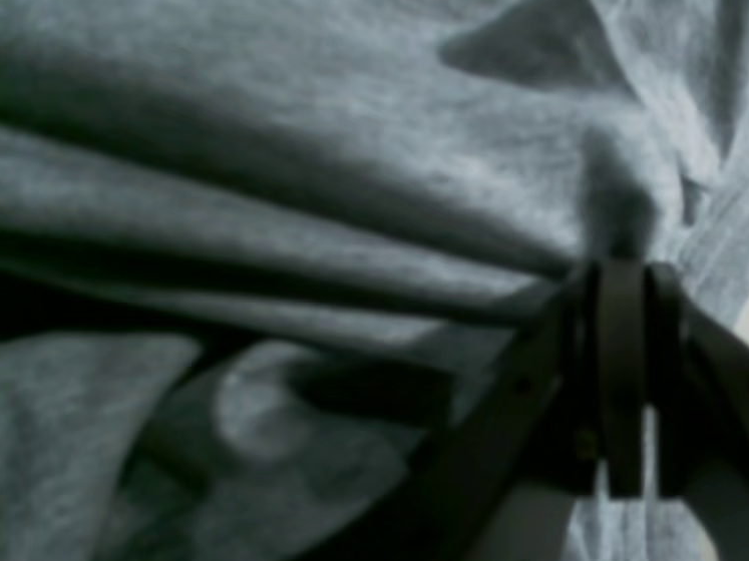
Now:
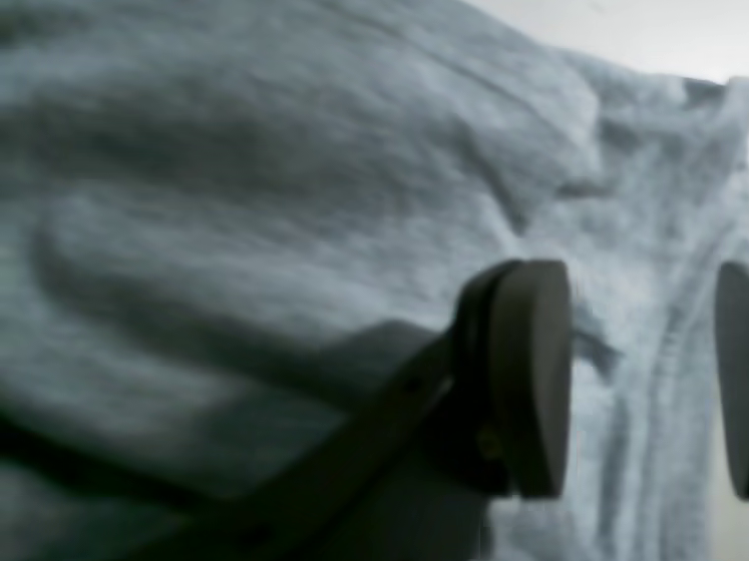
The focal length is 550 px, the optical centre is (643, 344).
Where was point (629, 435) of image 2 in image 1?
hidden
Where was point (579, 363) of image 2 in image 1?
hidden
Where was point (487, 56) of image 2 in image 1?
out of view
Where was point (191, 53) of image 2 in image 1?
out of view
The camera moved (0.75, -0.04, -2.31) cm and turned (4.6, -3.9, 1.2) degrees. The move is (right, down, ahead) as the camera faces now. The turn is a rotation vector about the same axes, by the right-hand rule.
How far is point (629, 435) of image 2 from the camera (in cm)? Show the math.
In image 1: hidden, so can't triangulate
Depth by eye ≈ 16.9 cm
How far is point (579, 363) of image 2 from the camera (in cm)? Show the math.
In image 1: hidden, so can't triangulate
Depth by eye ≈ 15.2 cm
